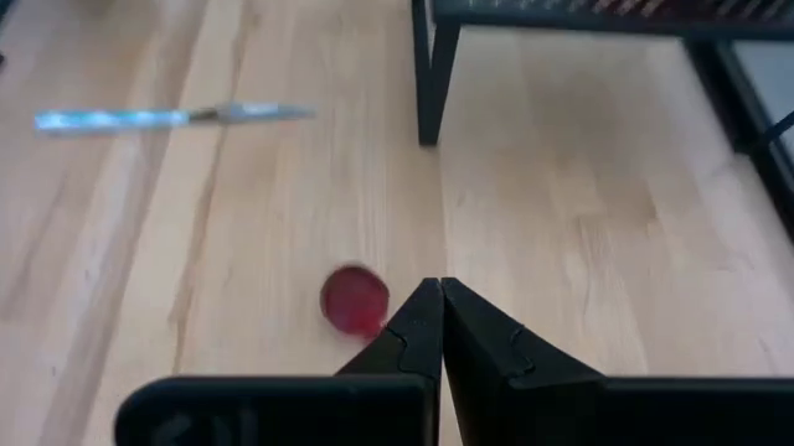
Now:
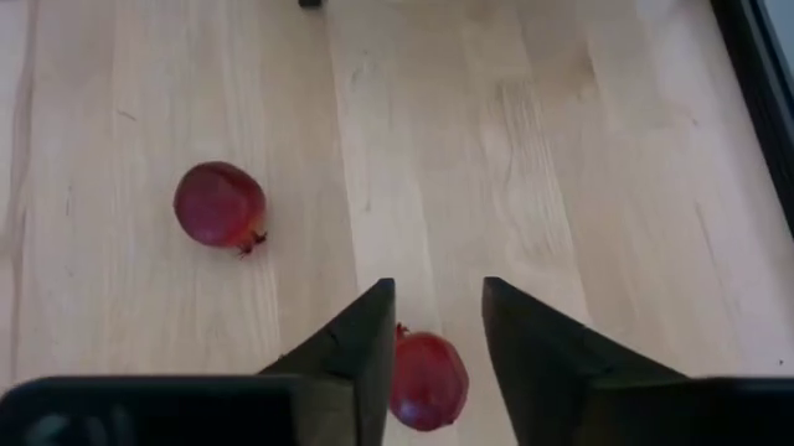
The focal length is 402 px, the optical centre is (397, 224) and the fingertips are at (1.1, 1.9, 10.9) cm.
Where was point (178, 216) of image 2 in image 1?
[322, 303]
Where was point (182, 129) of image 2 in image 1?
[321, 232]
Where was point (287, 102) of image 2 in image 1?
[405, 219]
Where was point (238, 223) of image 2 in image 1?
[369, 316]
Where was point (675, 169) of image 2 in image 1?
[737, 307]
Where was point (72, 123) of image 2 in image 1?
[238, 218]
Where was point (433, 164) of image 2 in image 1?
[524, 279]
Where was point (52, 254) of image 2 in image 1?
[209, 321]
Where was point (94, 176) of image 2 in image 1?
[249, 261]
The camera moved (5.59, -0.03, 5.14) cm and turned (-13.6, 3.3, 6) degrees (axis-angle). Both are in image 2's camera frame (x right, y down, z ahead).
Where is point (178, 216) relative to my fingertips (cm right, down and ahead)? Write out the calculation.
In image 1: (322, 303)
Lens distortion: small
Corrected for the turn = (322, 303) rotated by (13.6, -3.3, -6) degrees = (303, 216)
Disparity in x = 303 - 178 = 125 px
Pixels from centre = 303 - 397 = -94 px
Depth = (focal length · move right - pixels from centre · move ahead) / disparity = (402 · 5.59 - (-94) · 5.14) / 125 = (2247.18 - (-483.16)) / 125 = 2730.34 / 125 = 21.8 cm
Right of the camera = (x - centre x) · depth / focal length = (178 - 397) · 21.8 / 402 = -11.9 cm
Down from the camera = (y - centre y) · depth / focal length = (216 - 224) · 21.8 / 402 = -0.4 cm
Offset = (right, down, depth) - fingertips = (-11.9, -0.4, 21.8) - (1.1, 1.9, 10.9) = (-13.0, -2.3, 10.9) cm
Would the fingertips close on that exact spot? no
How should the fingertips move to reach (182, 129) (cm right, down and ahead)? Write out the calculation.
In image 1: (321, 232)
Lens distortion: small
Corrected for the turn = (321, 232) rotated by (13.6, -3.3, -6) degrees = (291, 144)
Disparity in x = 291 - 182 = 109 px
Pixels from centre = 291 - 397 = -106 px
Depth = (focal length · move right - pixels from centre · move ahead) / disparity = (402 · 5.59 - (-106) · 5.14) / 109 = (2247.18 - (-544.84)) / 109 = 2792.02 / 109 = 25.6 cm
Right of the camera ≈ -13.8 cm
Down from the camera ≈ -6.2 cm
Offset = (right, down, depth) - fingertips = (-13.8, -6.2, 25.6) - (1.1, 1.9, 10.9) = (-14.9, -8.1, 14.7) cm
Would the fingertips close on that exact spot? no
